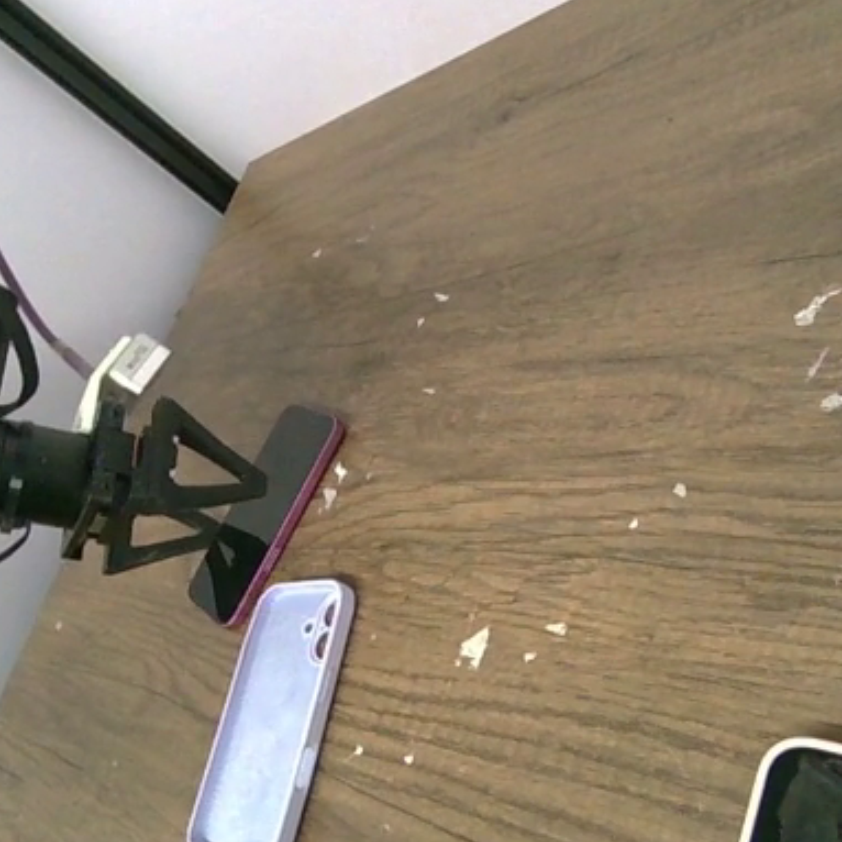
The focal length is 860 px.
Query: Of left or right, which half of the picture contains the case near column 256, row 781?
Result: left
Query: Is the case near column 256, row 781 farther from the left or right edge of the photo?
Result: right
